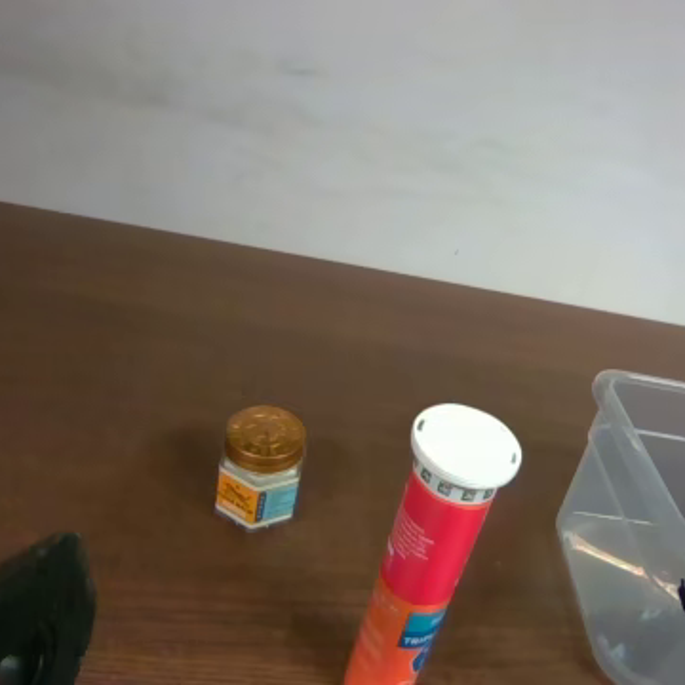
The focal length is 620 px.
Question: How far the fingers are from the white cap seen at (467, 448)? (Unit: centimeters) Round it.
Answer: My estimate: 9 cm.

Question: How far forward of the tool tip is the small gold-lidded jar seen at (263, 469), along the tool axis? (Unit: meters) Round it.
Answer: Around 0.17 m to go.

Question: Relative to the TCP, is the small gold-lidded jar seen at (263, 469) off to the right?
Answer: No

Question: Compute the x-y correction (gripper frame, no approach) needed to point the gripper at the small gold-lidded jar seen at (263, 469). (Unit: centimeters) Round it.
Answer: You'd move 6 cm to the left and 11 cm down.

